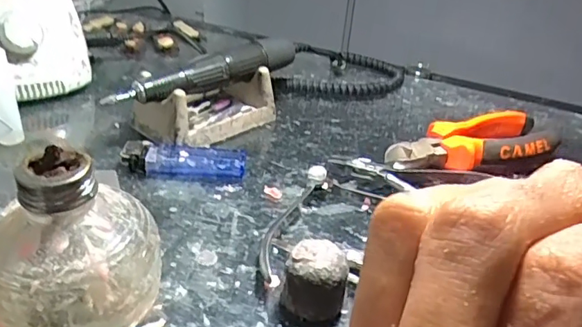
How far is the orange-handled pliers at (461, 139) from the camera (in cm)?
40.4
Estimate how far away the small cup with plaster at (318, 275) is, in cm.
25.2
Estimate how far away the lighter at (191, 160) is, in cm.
35.1
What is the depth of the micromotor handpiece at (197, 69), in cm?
39.5
